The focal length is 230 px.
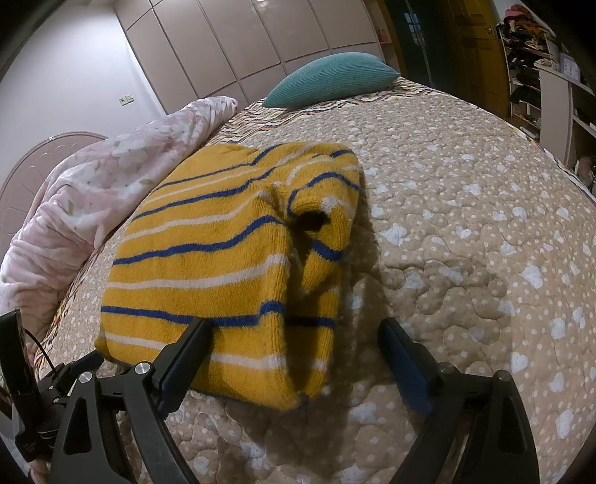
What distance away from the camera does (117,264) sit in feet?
0.51

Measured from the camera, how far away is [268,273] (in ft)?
0.30

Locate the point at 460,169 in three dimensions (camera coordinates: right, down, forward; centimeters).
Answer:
(15.9, -8.2, 16.5)

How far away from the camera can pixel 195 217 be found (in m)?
0.14

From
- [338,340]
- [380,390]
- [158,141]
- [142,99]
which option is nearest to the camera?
[380,390]

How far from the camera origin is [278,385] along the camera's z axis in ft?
0.24

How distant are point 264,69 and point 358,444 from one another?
2.25 meters

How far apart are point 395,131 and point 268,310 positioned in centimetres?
30.4

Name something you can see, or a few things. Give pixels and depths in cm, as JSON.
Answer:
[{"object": "sweater", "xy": [209, 242], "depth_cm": 12.0}, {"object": "sleeve cuff", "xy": [317, 223], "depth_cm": 10.6}]

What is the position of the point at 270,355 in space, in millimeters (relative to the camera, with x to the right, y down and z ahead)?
(-9, 36, 77)

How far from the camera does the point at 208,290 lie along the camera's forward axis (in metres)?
0.10

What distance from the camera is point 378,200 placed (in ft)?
0.57

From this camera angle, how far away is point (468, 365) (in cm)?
7.5

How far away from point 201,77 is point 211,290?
238.6 centimetres

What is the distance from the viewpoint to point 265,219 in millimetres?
105

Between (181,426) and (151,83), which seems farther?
(151,83)

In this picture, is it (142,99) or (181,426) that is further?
(142,99)

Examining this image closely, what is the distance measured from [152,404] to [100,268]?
0.47 m
